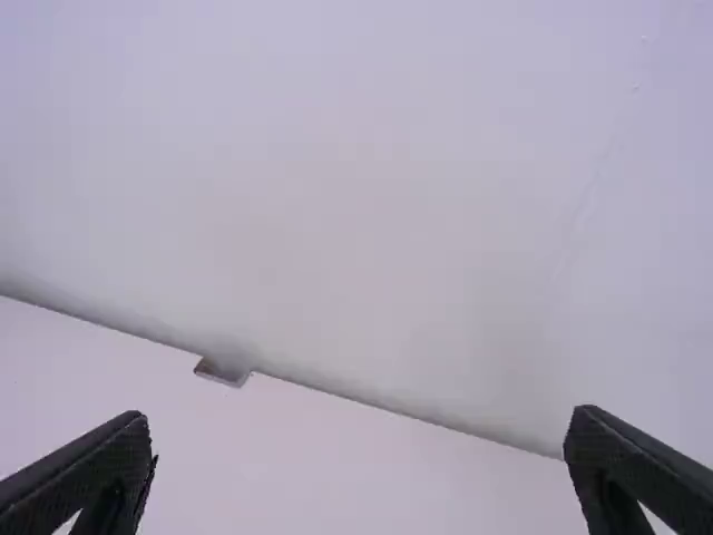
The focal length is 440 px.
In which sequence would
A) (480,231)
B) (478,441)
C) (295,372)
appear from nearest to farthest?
(480,231)
(478,441)
(295,372)

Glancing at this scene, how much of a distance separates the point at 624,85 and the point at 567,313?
0.211 m

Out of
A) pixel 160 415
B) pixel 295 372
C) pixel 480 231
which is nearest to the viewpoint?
pixel 480 231

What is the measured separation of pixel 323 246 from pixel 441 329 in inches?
6.16

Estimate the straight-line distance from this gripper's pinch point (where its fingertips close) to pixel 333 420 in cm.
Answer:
43.7

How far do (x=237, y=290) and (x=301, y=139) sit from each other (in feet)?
0.668

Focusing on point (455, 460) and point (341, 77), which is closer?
point (341, 77)

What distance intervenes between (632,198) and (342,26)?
280 millimetres

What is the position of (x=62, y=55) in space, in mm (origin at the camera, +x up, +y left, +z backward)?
(212, 287, -421)

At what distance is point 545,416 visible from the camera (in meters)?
0.505

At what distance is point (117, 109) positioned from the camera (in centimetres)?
43.7

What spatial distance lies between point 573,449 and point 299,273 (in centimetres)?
41.1

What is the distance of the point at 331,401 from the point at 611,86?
42.4cm

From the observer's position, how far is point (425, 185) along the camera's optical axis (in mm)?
402

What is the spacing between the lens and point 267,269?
1.620 ft

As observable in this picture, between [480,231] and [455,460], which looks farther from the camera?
[455,460]

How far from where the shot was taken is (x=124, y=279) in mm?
556

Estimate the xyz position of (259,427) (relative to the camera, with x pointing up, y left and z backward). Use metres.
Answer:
(-0.172, 0.110, -0.484)

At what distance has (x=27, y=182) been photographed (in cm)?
51.3

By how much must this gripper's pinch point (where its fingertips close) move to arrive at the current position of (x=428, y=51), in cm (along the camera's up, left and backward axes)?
(21.1, -5.6, -25.2)

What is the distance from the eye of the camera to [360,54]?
359 millimetres

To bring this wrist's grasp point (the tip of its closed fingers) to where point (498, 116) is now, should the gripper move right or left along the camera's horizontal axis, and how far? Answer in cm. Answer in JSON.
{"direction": "right", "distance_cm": 11.5}

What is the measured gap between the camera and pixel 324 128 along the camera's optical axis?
39.7 centimetres

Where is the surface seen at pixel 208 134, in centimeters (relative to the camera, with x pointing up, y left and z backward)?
(13.6, 14.6, -42.7)

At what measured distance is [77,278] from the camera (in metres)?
0.576

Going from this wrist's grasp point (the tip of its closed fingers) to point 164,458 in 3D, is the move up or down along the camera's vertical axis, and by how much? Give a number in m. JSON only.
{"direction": "down", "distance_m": 0.152}

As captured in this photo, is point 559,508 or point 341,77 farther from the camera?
point 559,508
